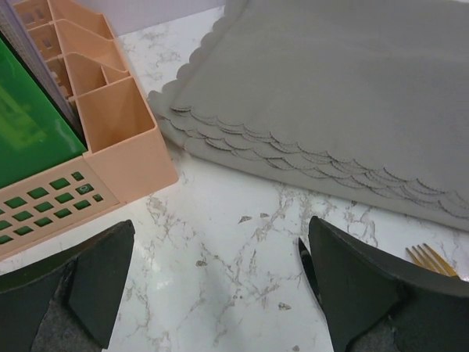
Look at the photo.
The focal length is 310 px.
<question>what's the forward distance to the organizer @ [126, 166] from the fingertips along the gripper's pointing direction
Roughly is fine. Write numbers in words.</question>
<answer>five inches</answer>
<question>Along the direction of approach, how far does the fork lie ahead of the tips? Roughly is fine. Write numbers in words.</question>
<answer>two inches</answer>
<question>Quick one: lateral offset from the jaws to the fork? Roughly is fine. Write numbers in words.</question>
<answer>right: seven inches</answer>
